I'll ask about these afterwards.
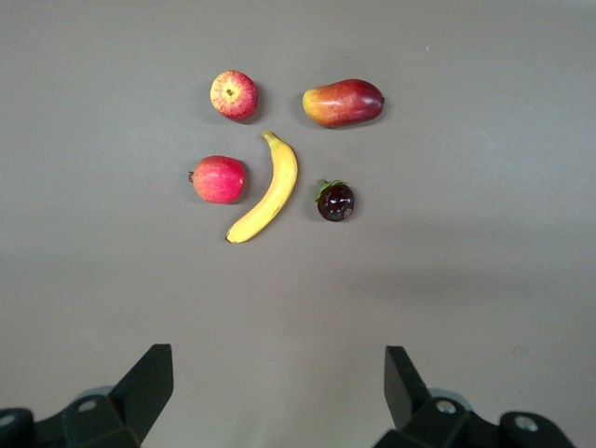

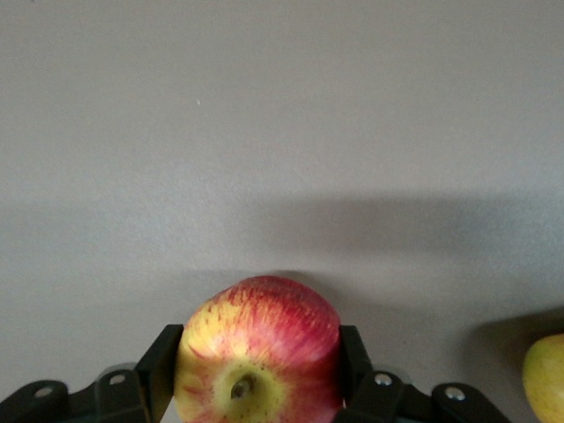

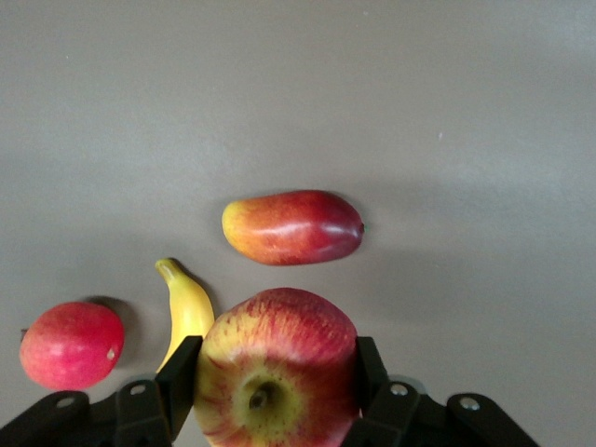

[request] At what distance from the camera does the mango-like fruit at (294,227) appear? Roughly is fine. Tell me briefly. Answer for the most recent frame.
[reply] It's 29 centimeters away.
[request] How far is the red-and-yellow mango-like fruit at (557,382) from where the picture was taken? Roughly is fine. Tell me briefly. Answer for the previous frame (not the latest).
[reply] Estimated at 15 centimeters.
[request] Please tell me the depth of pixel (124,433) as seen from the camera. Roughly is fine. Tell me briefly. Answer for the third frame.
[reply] Roughly 9 centimeters.
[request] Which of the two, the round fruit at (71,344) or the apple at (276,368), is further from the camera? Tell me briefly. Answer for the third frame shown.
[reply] The round fruit, by depth.
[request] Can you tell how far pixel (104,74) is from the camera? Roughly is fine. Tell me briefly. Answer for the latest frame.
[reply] 33 centimeters or so.
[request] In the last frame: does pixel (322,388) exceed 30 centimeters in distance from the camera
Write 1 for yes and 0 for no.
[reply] 0
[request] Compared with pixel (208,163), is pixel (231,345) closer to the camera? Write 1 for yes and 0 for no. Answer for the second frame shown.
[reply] 1
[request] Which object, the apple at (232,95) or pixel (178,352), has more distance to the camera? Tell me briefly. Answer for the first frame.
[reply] Pixel (178,352) is the more distant one.
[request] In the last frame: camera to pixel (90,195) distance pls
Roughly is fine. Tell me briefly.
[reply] 35 centimeters.
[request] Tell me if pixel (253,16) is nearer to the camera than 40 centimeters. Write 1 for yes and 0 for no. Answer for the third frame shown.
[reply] 1
